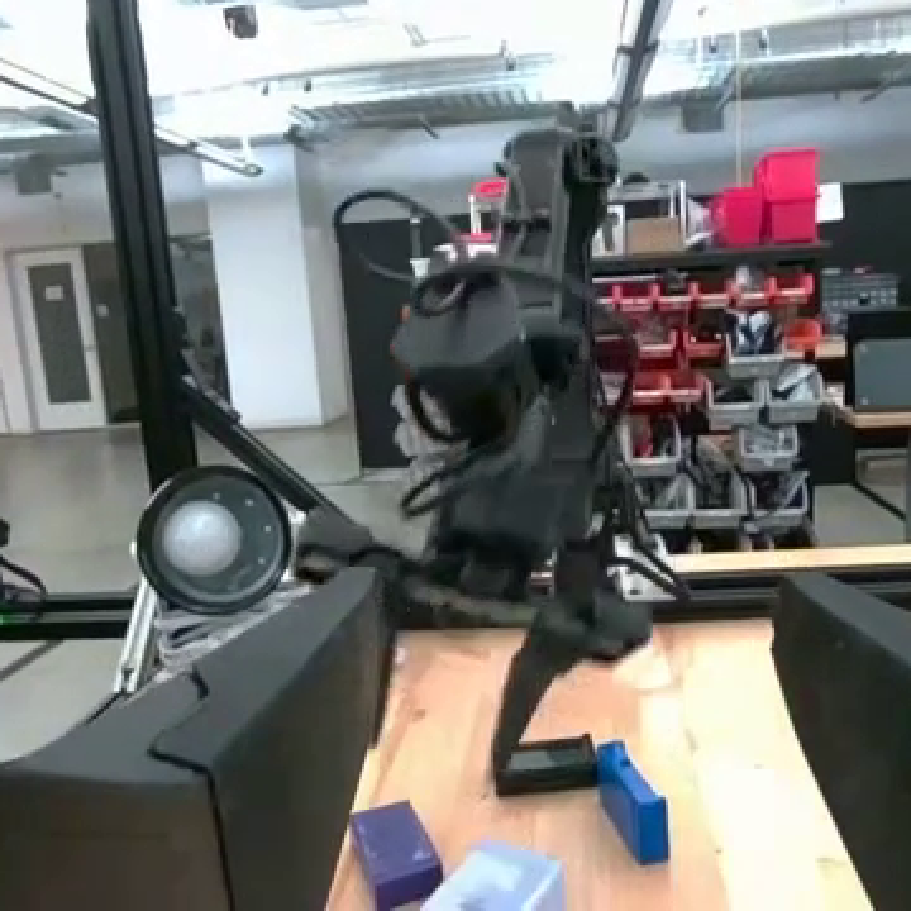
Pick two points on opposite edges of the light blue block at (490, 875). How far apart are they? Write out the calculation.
Physical size ≈ 5.0 cm
Edge pixels: (449, 875), (560, 875)
Apparent size = 560 − 449 = 111 px
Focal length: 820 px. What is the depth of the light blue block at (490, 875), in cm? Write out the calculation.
Depth = focal length × physical size / apparent size = 820 × 5.0 / 111 = 36.9 cm
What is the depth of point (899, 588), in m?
0.697
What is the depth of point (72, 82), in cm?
441.9
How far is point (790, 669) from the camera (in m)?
0.099
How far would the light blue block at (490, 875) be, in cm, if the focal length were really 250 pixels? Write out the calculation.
Depth = focal length × physical size / apparent size = 250 × 5.0 / 111 = 11.3 cm
